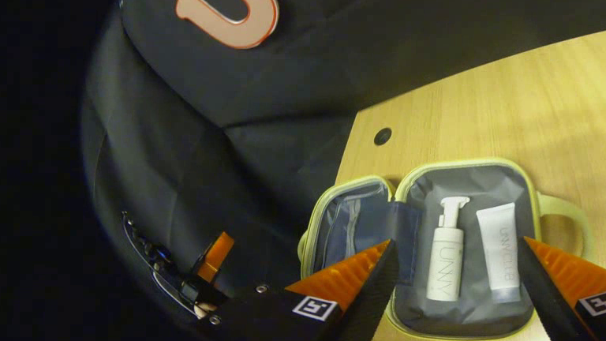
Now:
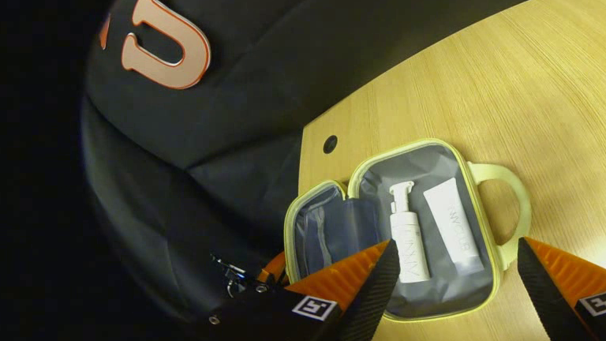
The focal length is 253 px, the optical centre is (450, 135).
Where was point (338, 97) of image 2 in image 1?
[402, 90]
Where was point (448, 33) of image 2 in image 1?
[532, 46]
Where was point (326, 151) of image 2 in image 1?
[377, 142]
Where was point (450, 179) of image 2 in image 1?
[509, 204]
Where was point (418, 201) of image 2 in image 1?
[468, 219]
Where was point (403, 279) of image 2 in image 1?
[431, 295]
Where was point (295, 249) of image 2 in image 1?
[318, 237]
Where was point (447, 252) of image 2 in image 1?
[487, 278]
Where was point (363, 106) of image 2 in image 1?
[427, 104]
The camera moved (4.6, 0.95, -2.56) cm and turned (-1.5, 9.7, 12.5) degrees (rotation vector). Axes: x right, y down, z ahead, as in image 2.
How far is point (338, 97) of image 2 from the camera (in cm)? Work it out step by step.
Same point in image 1: (402, 90)
Lens distortion: too large to triangulate
Depth by eye ≈ 59.9 cm
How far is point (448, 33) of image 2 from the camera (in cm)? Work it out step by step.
Same point in image 1: (532, 46)
Lens distortion: too large to triangulate
Depth by eye ≈ 54.7 cm
